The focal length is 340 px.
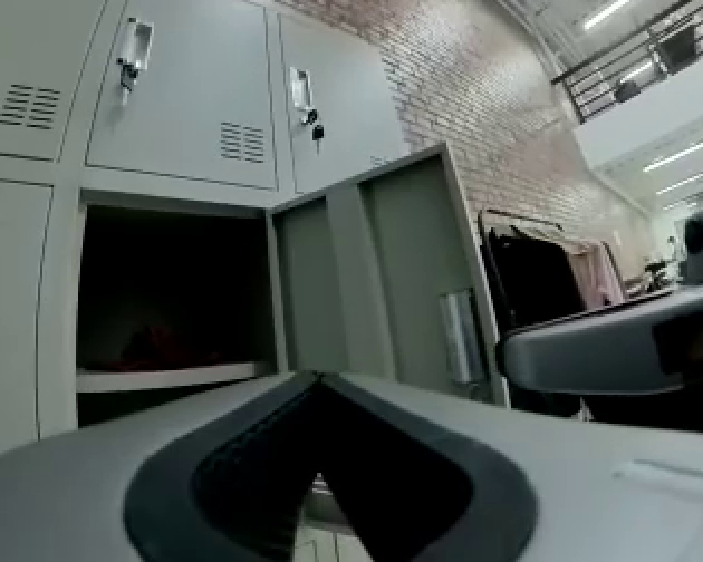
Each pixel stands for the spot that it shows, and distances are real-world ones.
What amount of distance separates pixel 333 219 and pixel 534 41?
6287mm

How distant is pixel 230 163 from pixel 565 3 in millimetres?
6241

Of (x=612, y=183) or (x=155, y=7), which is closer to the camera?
(x=155, y=7)

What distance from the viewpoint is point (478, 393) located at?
324 mm

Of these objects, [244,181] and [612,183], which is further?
[612,183]

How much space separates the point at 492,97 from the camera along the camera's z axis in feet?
7.315

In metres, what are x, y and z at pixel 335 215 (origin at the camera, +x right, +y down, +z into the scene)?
(-0.018, -0.078, 0.395)

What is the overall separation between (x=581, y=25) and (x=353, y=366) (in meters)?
6.671

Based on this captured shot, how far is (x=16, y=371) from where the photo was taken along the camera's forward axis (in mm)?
237

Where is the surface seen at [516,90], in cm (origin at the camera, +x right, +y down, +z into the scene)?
(161.0, -170.6, 270.7)

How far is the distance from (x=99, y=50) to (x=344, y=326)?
1.624 feet

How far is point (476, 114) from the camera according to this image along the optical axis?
1.949m

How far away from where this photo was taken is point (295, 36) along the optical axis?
54.8cm

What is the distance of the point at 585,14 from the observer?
3.812 meters

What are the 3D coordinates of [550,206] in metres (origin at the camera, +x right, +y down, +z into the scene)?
(1.544, -0.518, 2.409)

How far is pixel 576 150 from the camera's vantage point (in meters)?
3.676

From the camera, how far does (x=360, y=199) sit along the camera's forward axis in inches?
15.00

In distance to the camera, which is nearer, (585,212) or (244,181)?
(244,181)

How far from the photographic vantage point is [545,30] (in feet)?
13.563

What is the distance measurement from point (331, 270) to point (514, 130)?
8.434ft

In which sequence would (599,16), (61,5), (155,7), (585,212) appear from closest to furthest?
1. (61,5)
2. (155,7)
3. (585,212)
4. (599,16)

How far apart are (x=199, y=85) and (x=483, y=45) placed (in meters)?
3.108

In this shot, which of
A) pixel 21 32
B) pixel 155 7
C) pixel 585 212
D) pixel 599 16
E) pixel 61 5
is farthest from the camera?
pixel 599 16
